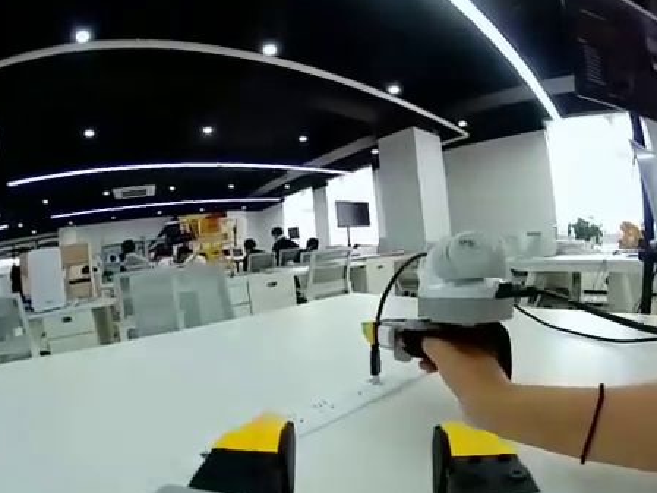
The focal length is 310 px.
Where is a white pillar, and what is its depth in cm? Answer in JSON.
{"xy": [413, 182], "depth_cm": 407.8}
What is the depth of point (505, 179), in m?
4.457
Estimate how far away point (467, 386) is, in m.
0.222
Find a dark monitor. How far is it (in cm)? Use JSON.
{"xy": [351, 214], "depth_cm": 420.1}
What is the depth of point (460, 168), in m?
5.084
